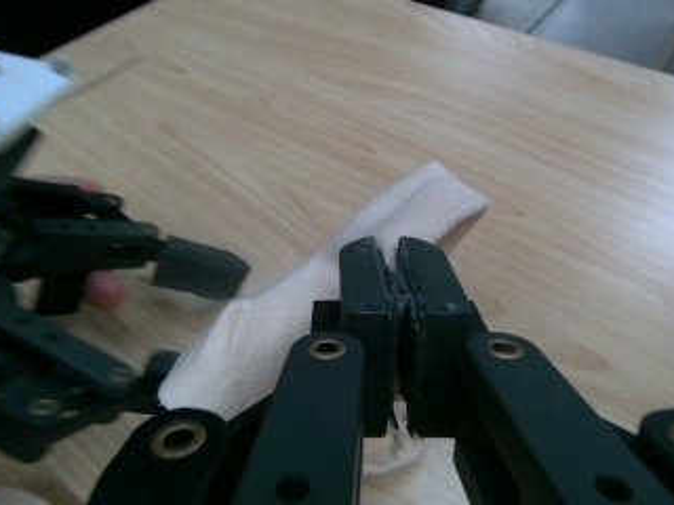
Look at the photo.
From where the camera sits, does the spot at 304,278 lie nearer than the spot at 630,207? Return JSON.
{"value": true}

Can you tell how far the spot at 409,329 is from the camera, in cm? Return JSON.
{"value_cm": 8.0}

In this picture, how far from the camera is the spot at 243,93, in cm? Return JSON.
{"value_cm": 34.0}

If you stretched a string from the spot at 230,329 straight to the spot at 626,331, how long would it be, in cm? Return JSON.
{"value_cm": 18.5}

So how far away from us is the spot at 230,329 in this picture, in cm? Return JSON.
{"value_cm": 10.8}

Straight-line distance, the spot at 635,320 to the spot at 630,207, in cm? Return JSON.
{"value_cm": 7.5}

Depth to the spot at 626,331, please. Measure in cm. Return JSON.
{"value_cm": 20.4}

